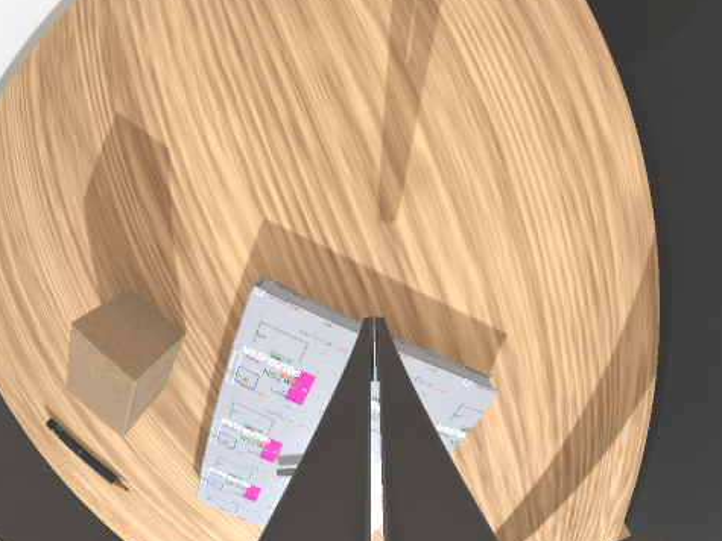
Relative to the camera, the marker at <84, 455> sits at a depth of 23.6 centimeters.
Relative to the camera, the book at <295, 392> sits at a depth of 18.0 centimeters.
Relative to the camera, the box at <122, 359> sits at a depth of 13.9 centimeters.
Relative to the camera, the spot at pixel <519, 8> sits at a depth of 13.2 centimeters.
